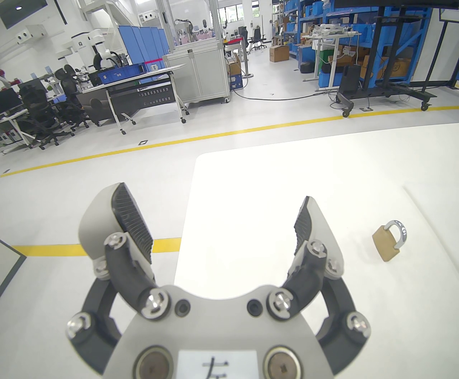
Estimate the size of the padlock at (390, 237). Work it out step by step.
Physical size: about 4.1 cm
Edge pixels: (384, 225), (398, 252)
Apparent size = sqrt((398 - 384)^2 + (252 - 225)^2) = 30 px
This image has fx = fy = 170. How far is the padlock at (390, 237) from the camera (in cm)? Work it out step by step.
Depth = focal length * physical size / apparent size = 170 * 4.1 / 30 = 23.2 cm
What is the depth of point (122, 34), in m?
3.993
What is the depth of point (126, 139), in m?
2.516
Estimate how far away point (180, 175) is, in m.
1.629
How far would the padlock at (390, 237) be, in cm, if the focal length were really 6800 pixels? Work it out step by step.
Depth = focal length * physical size / apparent size = 6800 * 4.1 / 30 = 929.3 cm
